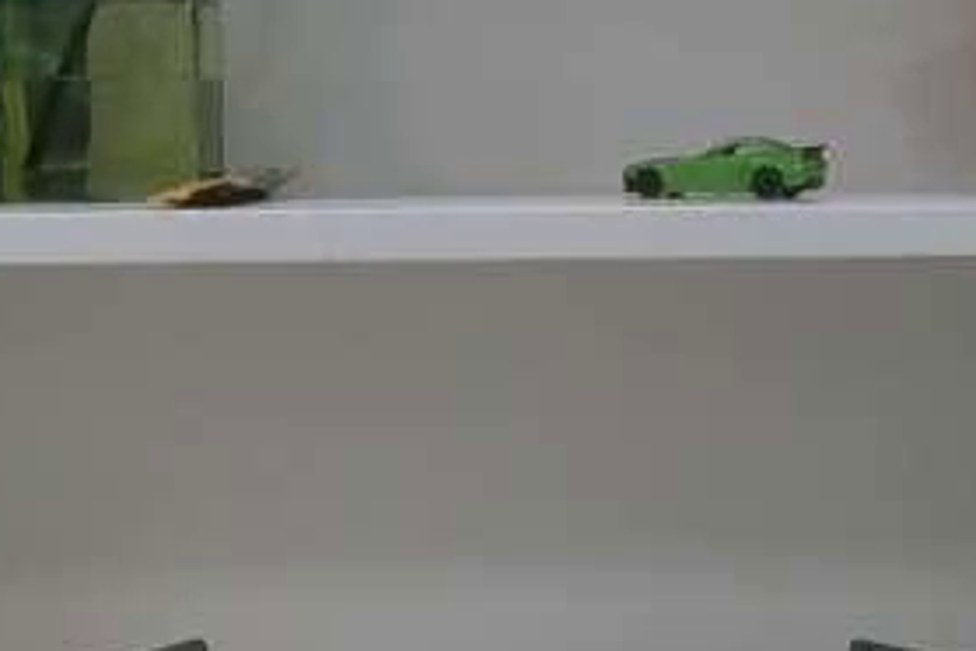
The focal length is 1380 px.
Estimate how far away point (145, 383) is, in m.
0.731
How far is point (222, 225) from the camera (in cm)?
48.5
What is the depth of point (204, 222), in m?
0.485
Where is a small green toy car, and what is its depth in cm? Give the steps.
Position in the image: (746, 166)
Endpoints: (631, 168), (823, 168)
Size in pixels = 823 - 631 = 192 px
Actual size ≈ 7.6 cm
Depth = focal length * actual size / size in pixels = 1380 * 7.6 / 192 = 54.6 cm
